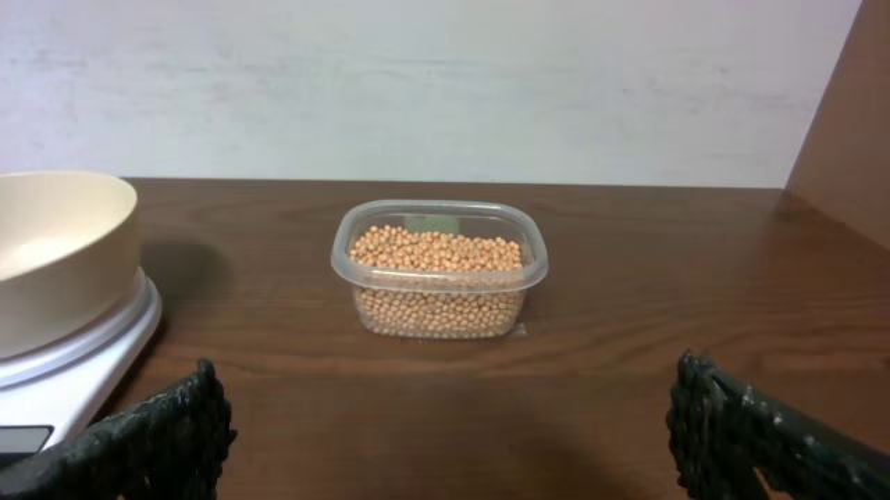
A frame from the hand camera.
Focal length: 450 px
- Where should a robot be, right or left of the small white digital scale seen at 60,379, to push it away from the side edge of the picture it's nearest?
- left
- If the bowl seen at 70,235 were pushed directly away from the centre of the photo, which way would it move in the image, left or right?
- left
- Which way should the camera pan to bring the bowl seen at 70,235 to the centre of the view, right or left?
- left
